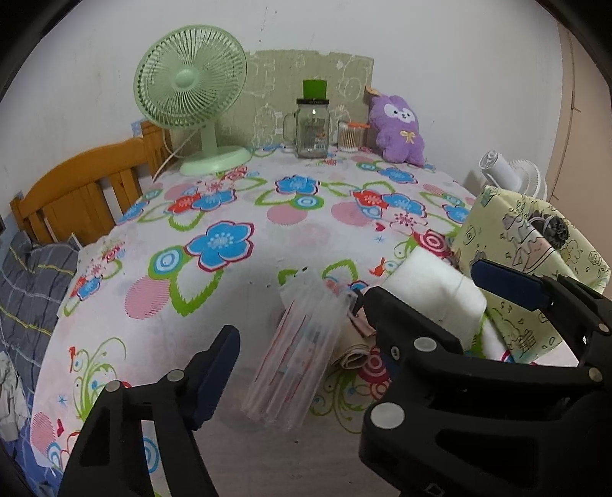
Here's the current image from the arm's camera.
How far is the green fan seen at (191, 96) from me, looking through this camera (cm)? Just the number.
29.3

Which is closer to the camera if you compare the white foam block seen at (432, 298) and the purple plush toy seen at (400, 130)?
white foam block

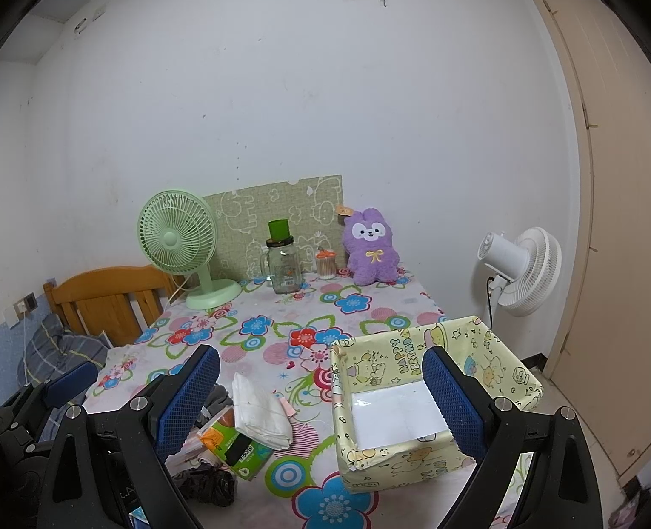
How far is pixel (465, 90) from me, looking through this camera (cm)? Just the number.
64.4

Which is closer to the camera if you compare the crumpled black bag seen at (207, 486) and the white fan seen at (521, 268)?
crumpled black bag

